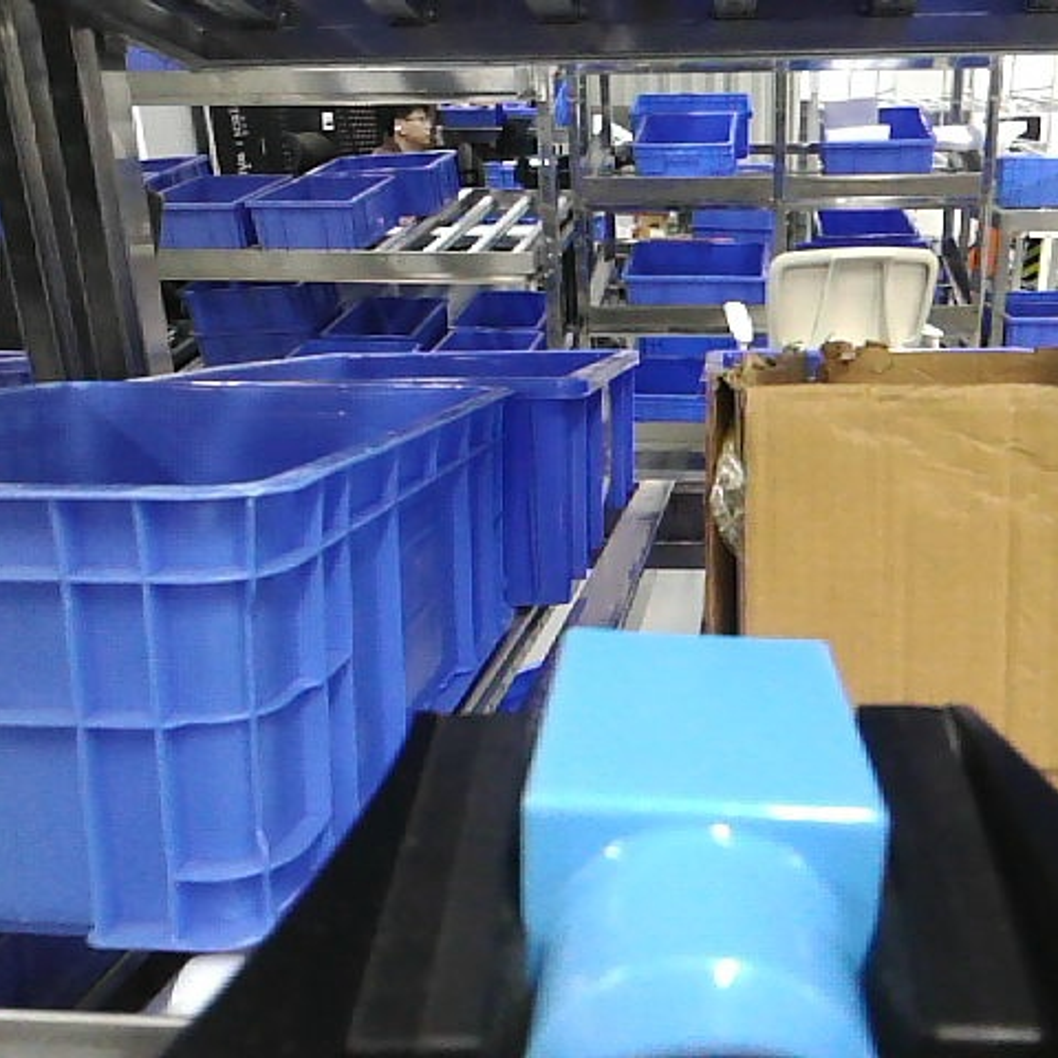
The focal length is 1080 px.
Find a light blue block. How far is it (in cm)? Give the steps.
Pixel: (704, 816)
Edge pixels: (523, 844), (884, 844)
Size in the image = 884 - 523 = 361 px
True size: about 2.9 cm
Distance = focal length * true size / size in the image = 1080 * 2.9 / 361 = 8.7 cm
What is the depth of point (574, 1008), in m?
0.075
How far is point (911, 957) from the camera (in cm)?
8.0
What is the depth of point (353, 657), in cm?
44.3
